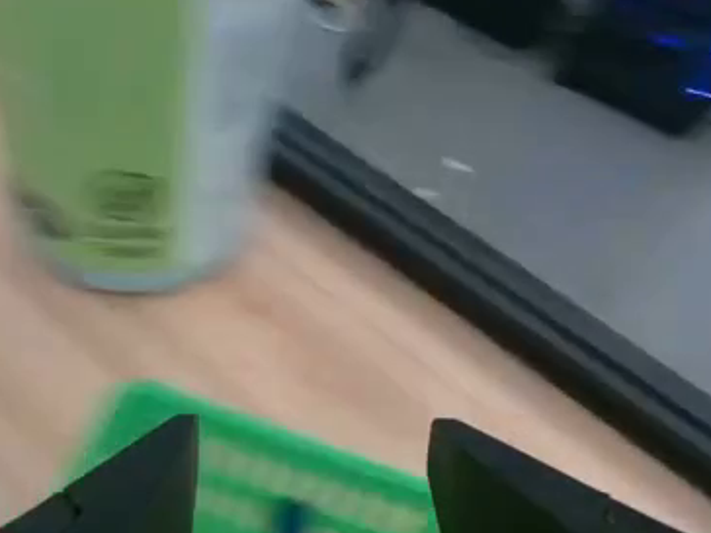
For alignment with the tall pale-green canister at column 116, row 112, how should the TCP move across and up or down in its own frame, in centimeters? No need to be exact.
6 centimeters to the left, 5 centimeters up

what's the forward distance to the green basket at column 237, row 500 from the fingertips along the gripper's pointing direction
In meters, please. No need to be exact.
~0.07 meters

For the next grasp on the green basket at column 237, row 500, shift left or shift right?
left

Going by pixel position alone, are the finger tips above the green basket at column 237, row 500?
yes

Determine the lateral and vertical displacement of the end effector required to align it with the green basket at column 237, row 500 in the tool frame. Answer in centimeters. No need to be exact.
2 centimeters to the left, 7 centimeters down

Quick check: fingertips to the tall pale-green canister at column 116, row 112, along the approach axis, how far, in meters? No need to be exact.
~0.11 meters

